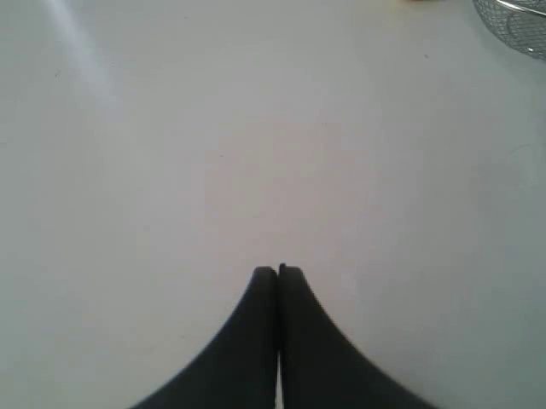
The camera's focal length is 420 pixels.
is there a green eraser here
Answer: No
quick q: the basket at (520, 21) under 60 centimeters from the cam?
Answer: Yes
